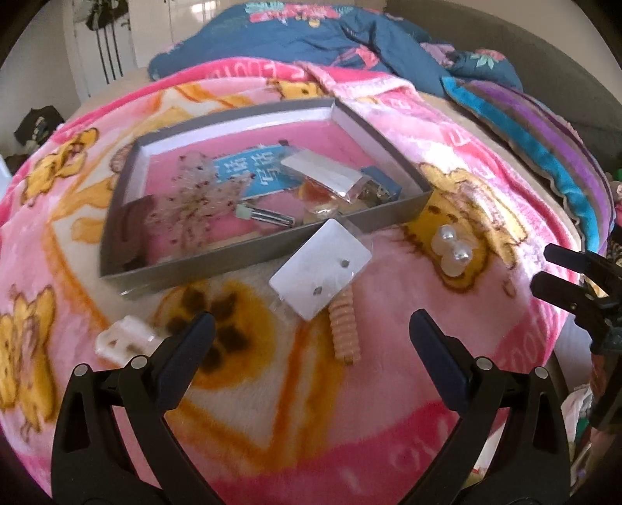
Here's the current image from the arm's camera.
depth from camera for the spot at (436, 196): 25.2 cm from the camera.
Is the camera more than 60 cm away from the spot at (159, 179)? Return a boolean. False
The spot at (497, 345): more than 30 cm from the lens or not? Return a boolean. False
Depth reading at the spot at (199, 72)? 37.9 cm, roughly.
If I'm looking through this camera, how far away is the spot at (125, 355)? Approximately 11.1 cm.
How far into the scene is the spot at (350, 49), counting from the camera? 46.6 cm or so.
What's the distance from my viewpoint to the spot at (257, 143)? Its depth is about 28.5 cm.
